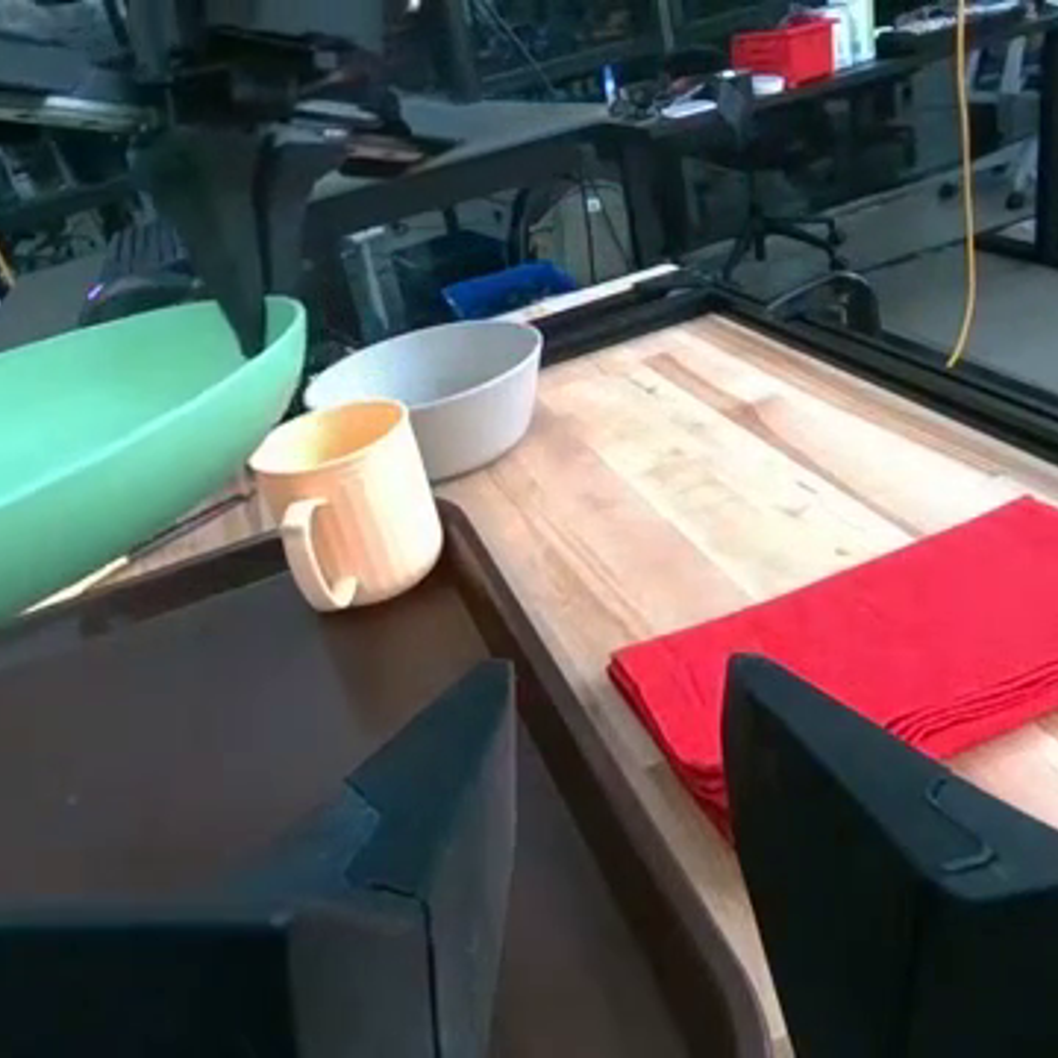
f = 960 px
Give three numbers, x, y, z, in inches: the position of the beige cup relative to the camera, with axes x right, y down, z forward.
[-3.5, -0.8, 18.5]

